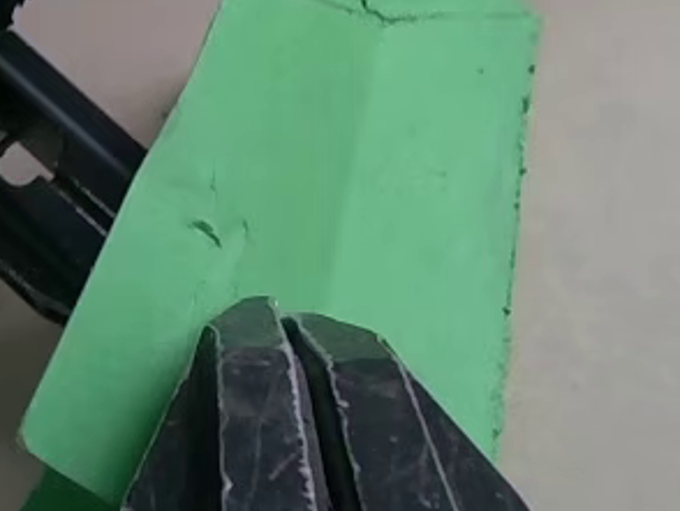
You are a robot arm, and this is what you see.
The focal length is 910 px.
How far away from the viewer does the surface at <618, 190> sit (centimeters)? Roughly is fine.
18
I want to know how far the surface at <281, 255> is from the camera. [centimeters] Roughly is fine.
12
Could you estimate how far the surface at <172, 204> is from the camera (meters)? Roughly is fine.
0.11
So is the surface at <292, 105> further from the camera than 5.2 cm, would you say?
yes
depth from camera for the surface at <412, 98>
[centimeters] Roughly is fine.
14
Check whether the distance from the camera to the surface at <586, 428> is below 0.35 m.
yes
